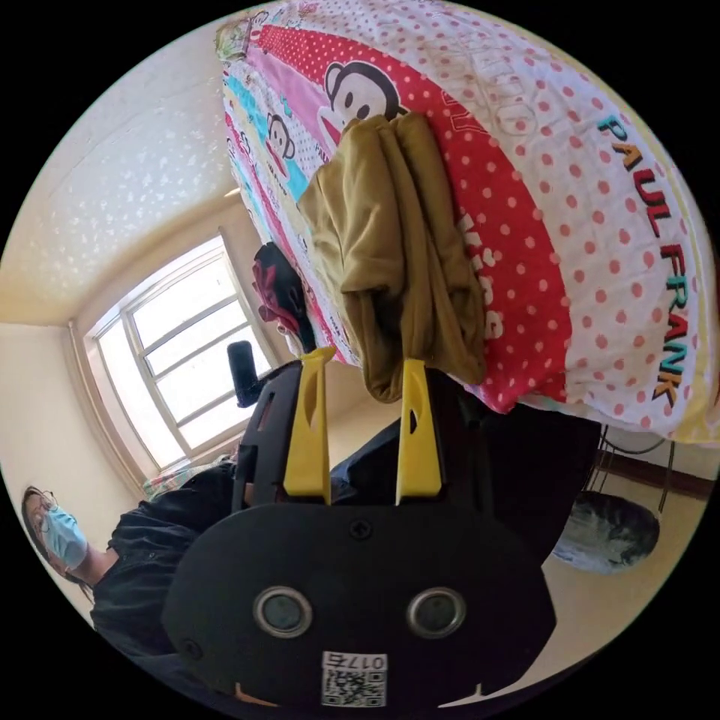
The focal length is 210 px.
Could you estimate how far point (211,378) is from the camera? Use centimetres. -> 154.2 centimetres
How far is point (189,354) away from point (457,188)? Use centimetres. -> 203.7 centimetres
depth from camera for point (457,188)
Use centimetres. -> 10.6 centimetres
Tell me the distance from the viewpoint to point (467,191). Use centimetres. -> 10.2 centimetres
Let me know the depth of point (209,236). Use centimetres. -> 120.6 centimetres
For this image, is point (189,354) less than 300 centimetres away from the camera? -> yes
